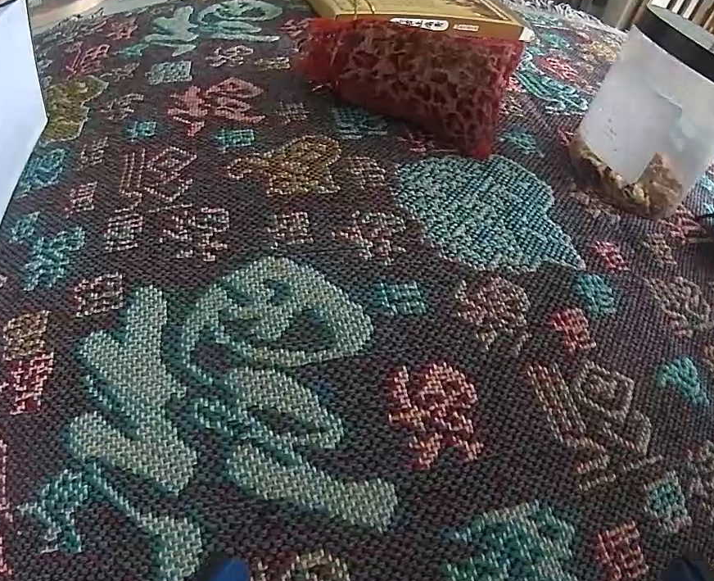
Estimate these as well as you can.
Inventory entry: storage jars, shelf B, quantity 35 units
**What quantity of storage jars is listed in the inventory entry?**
35 units

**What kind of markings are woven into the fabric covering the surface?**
Chinese-style characters

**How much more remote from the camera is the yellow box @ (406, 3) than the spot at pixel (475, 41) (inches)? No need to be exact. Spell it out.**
Five inches.

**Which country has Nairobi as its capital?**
Kenya

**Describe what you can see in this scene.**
A dark woven cloth with colourful character designs covers the surface. A red mesh-like package sits near the back in front of a yellow box, and a clear container with some brown contents and a dark lid stands on the right. Part of a plain white object shows at the left edge.

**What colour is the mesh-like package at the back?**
Red

